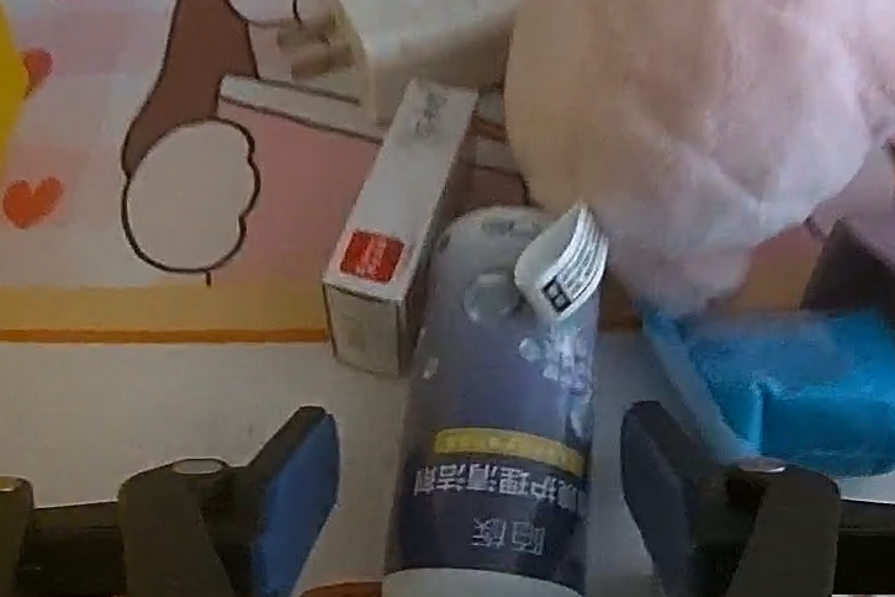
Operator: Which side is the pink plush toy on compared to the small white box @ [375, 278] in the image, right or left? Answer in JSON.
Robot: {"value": "right"}
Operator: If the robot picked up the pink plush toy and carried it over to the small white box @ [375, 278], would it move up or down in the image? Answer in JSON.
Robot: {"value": "down"}
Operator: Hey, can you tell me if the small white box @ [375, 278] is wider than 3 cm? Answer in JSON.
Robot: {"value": false}
